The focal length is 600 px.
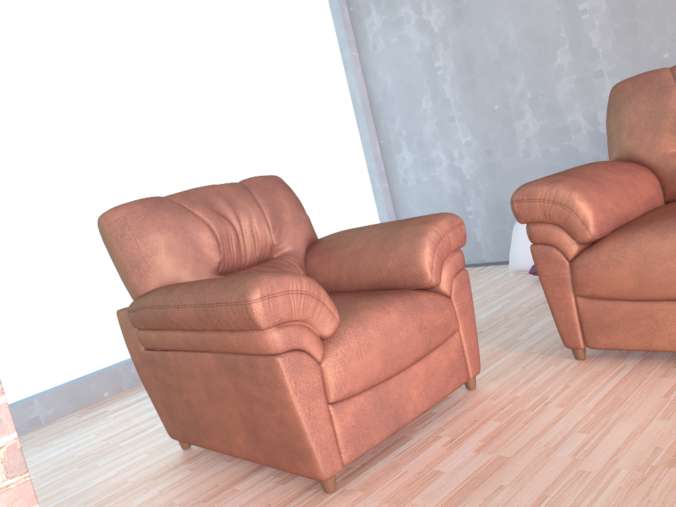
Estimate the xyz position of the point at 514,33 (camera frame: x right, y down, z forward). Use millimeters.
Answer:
(1111, -1387, 3796)

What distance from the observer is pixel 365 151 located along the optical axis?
15.8 ft

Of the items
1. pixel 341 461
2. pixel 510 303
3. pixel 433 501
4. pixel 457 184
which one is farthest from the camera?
pixel 457 184

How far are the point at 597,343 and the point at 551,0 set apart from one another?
2.41 metres

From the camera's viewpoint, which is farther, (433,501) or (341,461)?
(341,461)

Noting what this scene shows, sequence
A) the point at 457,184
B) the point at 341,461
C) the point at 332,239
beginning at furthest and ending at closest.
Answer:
the point at 457,184, the point at 332,239, the point at 341,461

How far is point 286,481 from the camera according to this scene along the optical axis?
1751mm

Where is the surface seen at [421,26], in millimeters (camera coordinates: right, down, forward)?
(594, -1606, 4263)

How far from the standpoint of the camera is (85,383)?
3131 millimetres

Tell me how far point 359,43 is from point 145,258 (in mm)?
3253

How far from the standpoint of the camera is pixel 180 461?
209 centimetres

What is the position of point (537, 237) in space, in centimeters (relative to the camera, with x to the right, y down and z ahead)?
(70, -6, 210)

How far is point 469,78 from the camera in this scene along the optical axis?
13.4ft

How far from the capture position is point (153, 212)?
6.88 feet

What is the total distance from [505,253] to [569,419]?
2.61 metres

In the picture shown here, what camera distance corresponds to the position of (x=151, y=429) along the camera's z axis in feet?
8.22

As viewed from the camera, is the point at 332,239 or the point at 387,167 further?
the point at 387,167

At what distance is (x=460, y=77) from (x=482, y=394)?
272cm

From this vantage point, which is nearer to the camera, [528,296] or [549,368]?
[549,368]

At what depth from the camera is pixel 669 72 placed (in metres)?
2.43

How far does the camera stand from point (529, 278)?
361 centimetres

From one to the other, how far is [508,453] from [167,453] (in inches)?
48.8

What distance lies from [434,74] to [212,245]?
273 cm
